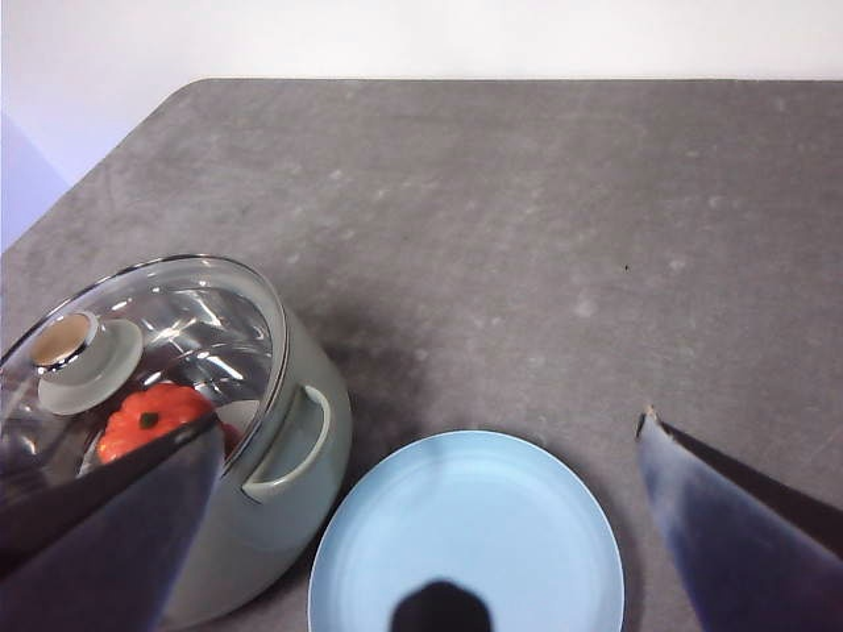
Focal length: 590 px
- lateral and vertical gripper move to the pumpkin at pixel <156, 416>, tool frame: Left: 0.19 meters and down: 0.14 meters
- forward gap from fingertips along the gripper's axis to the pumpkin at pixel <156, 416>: 0.24 meters
